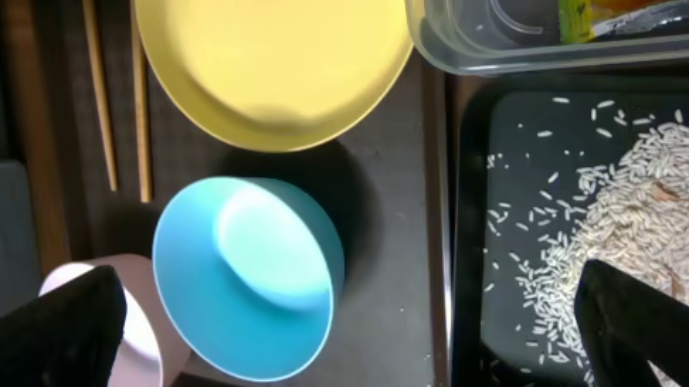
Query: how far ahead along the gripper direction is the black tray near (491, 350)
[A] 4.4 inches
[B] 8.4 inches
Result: [A] 4.4 inches
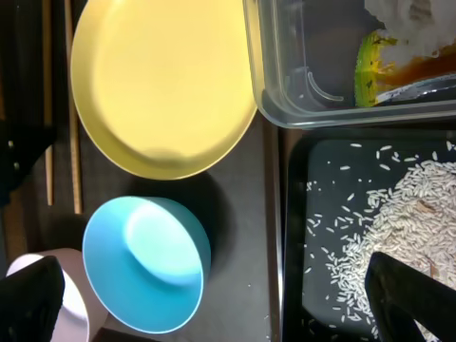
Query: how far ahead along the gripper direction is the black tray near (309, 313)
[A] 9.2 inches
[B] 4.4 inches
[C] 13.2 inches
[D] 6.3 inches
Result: [B] 4.4 inches
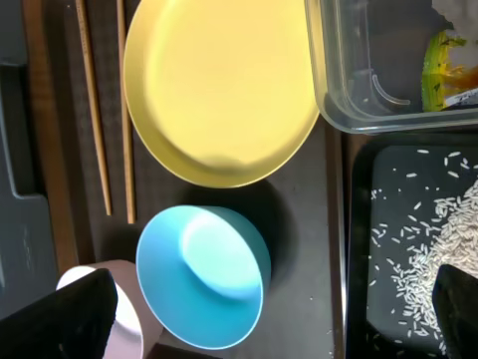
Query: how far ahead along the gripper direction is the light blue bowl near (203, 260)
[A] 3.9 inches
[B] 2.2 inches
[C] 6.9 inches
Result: [C] 6.9 inches
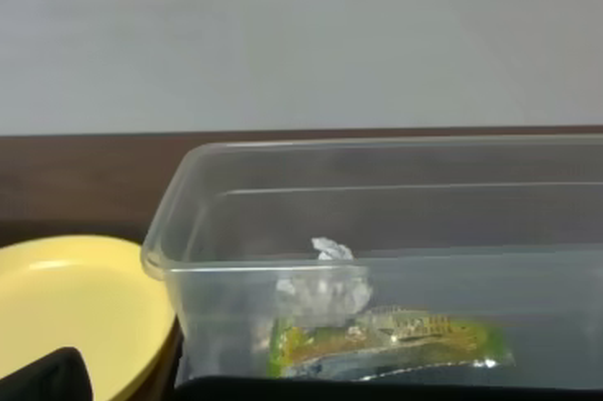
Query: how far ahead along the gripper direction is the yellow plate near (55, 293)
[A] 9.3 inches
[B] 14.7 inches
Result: [A] 9.3 inches
